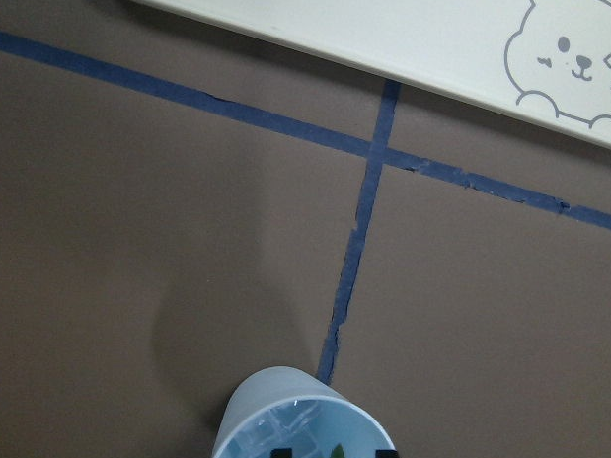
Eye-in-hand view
Need the farther of the point at (136, 359) and the point at (581, 131) from the camera. point at (581, 131)
What is the depth value of the point at (338, 290)? (Unit: centimeters) 26.0
Does the gap between the lens and the point at (45, 208) exceed 10 centimeters? Yes
I'm trying to tell which is farther from the camera, the point at (3, 78) or the point at (487, 306). point at (487, 306)
For this image, determine the depth of the point at (301, 287). (Unit: centimeters) 25.6
